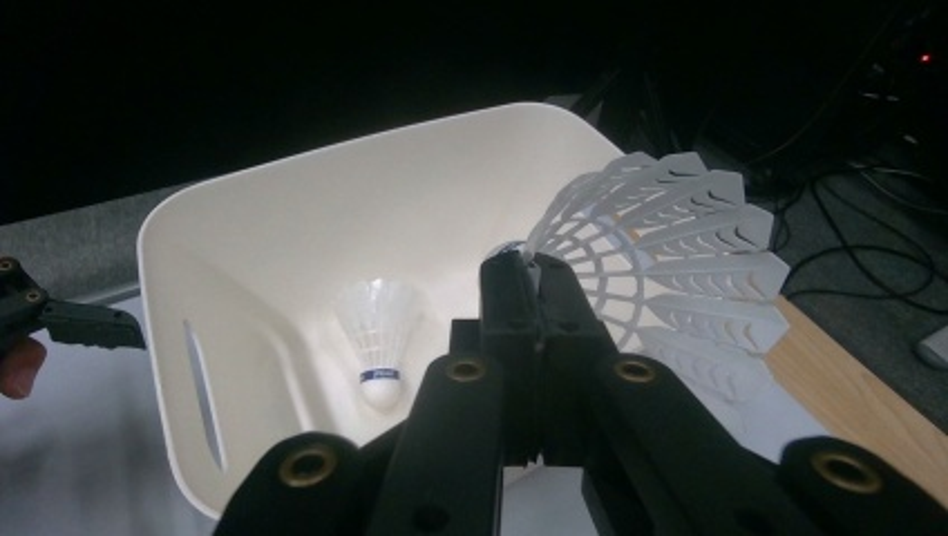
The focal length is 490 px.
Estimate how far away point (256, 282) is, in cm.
31.5
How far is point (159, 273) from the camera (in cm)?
23.2
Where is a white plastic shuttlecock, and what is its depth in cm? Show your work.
Location: (376, 304)
Edges: (376, 280), (376, 407)
Apparent span = 407 - 280 = 127 px
Physical span ≈ 8.3 cm
Depth = focal length · physical span / apparent span = 490 · 8.3 / 127 = 32.0 cm
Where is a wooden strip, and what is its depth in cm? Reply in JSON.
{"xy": [859, 409], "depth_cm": 37.6}
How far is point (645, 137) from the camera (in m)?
1.50
